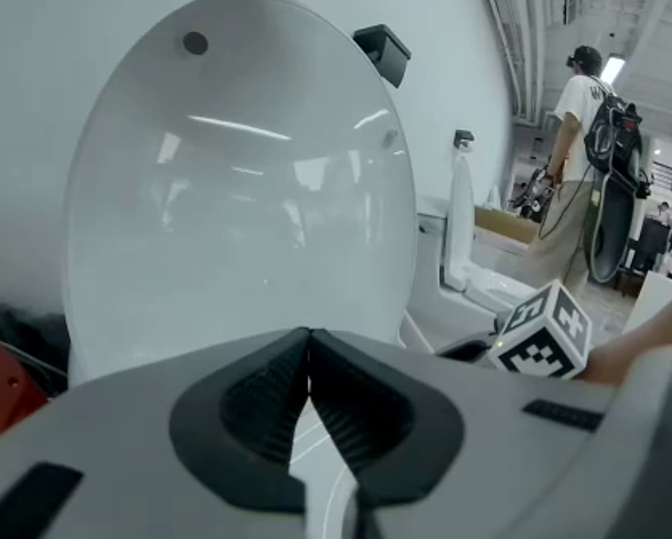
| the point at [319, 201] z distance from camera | 20.9 centimeters |
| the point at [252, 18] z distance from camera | 10.6 centimeters |
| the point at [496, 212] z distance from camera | 196.9 centimeters |
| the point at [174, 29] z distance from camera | 7.4 centimeters |
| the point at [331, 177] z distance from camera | 21.5 centimeters |
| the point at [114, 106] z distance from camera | 6.8 centimeters |
